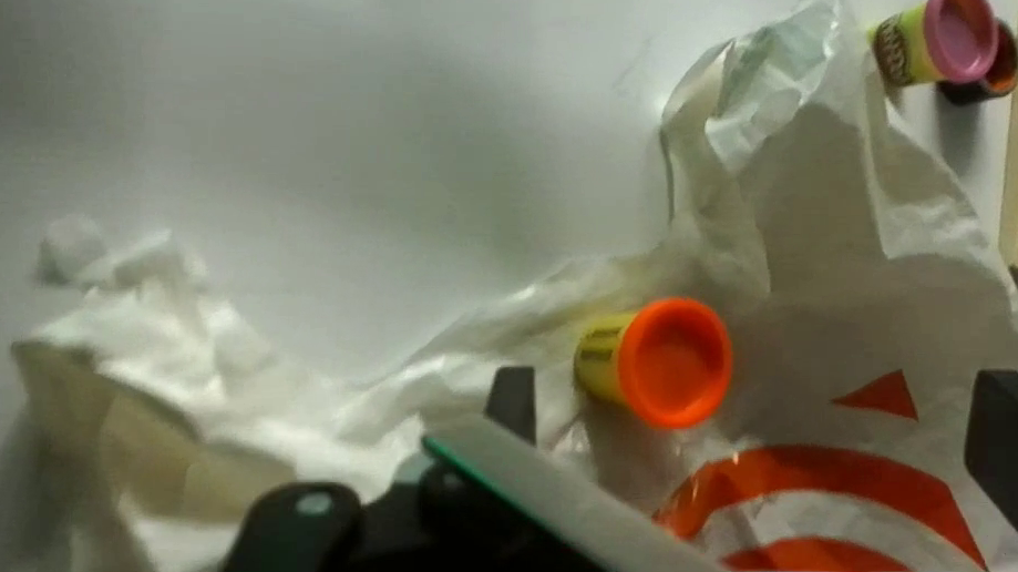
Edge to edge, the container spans 2.5 inches.
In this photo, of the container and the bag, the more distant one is the bag.
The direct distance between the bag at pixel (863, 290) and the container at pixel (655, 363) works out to 4.5 inches.
